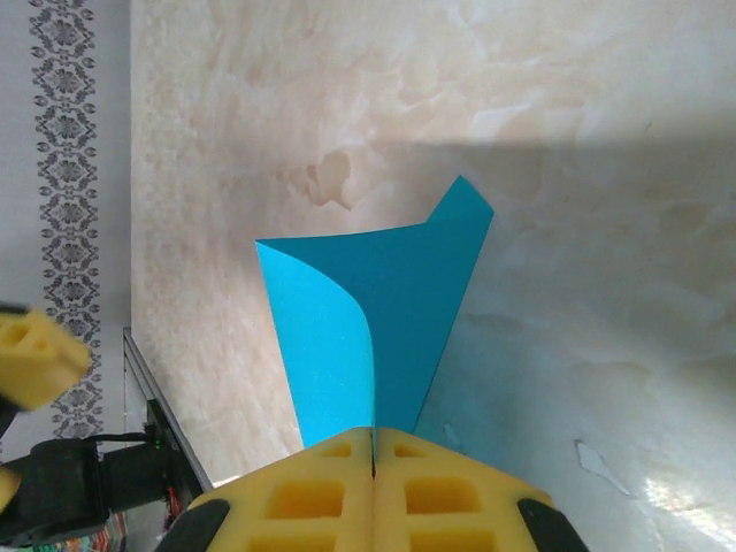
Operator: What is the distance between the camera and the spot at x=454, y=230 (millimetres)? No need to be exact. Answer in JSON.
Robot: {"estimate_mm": 142}
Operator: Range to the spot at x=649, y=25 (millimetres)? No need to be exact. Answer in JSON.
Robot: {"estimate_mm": 105}
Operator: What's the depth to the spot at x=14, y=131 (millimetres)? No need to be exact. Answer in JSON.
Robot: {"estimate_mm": 586}
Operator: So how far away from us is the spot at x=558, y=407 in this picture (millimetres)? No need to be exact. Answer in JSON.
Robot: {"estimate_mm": 130}
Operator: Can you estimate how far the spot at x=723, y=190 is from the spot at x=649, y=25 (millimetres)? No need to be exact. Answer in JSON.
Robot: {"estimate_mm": 43}
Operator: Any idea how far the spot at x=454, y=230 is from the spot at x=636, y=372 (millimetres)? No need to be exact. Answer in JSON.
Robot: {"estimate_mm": 63}
